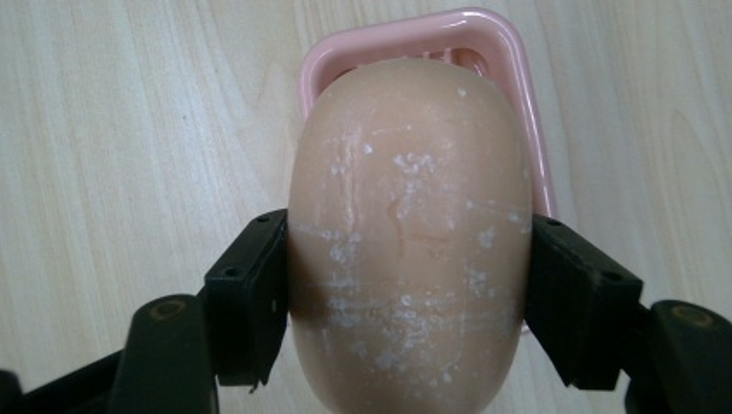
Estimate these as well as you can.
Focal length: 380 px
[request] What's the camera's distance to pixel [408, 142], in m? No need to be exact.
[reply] 0.07 m
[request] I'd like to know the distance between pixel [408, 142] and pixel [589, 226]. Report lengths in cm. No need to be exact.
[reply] 14 cm
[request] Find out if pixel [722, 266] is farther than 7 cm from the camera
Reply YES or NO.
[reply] YES
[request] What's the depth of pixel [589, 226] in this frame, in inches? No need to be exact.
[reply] 7 in
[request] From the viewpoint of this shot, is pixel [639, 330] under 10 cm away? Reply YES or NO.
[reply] YES
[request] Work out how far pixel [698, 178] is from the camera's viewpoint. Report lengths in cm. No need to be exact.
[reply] 17 cm
